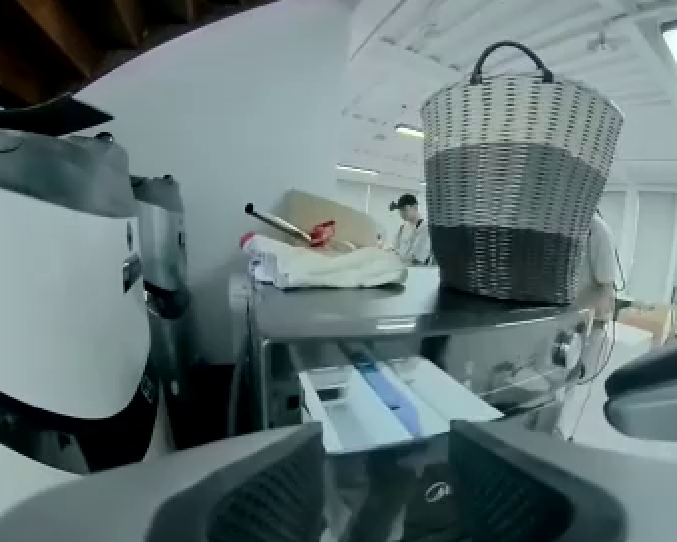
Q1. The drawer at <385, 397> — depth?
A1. approx. 0.288 meters

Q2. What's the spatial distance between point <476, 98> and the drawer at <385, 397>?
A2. approx. 0.514 meters

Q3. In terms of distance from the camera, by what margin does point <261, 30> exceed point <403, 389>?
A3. approx. 1.083 meters

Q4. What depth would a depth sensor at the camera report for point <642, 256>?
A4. approx. 3.475 meters

